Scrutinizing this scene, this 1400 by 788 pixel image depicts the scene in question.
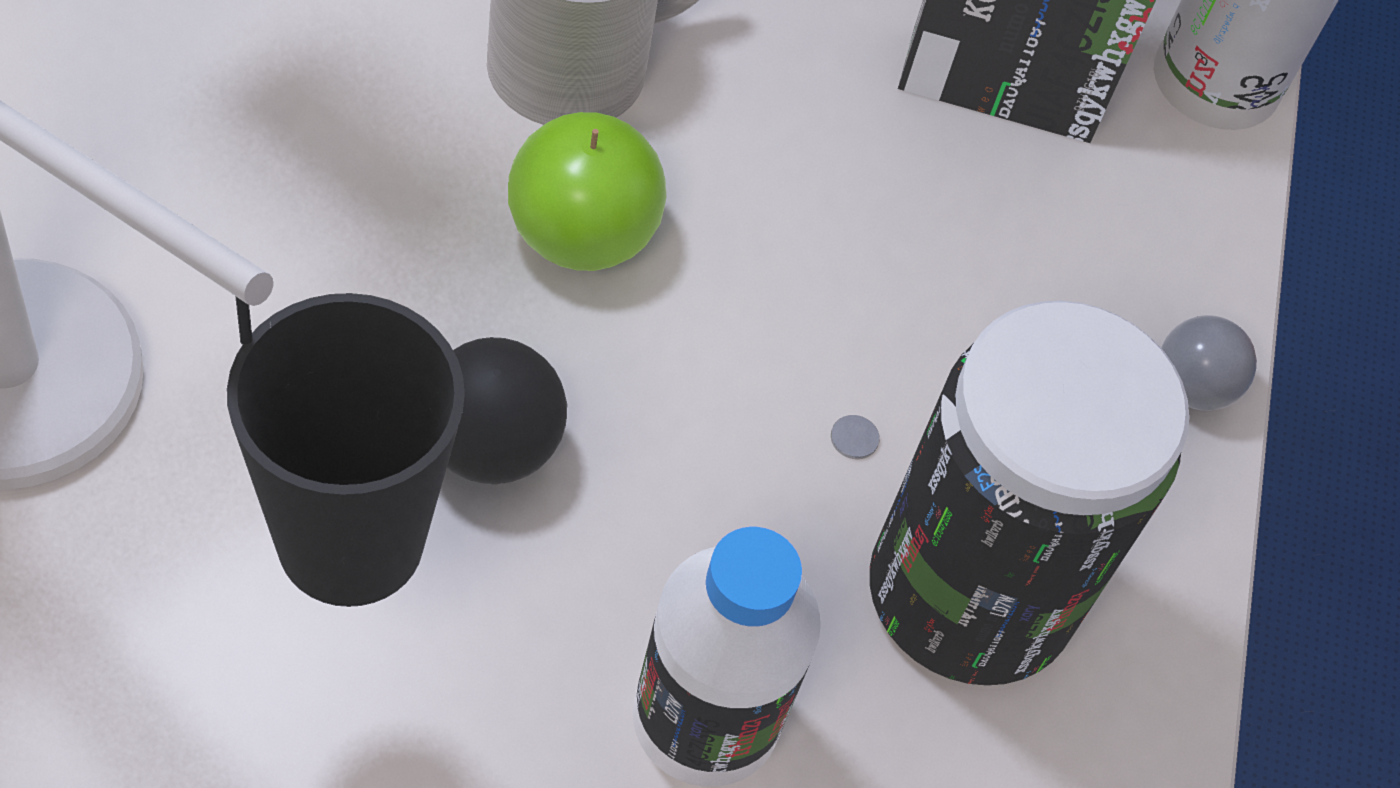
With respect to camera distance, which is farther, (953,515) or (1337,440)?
(1337,440)

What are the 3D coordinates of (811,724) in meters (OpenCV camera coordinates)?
(0.042, 0.124, 0.794)

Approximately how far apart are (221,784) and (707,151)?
34.9cm

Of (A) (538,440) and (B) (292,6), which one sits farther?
(B) (292,6)

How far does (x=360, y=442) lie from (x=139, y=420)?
0.180 metres

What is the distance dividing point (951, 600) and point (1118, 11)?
0.921 ft

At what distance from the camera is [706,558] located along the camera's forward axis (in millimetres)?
712

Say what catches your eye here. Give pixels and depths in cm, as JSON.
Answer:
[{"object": "cup", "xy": [347, 426], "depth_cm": 67.5}, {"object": "ball", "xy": [506, 411], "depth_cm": 78.7}]

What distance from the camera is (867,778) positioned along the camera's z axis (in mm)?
786

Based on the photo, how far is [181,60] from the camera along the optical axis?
0.918 m

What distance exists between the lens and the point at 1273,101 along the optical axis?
0.965m

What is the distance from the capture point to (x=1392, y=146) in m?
2.167

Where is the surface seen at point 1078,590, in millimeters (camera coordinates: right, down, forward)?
(133, 69, 741)

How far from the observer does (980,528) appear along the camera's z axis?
2.346 feet

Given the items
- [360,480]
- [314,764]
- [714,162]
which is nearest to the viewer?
[360,480]

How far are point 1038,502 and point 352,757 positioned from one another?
266 mm

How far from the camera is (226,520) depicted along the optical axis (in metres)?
0.807

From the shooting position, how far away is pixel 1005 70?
36.72 inches
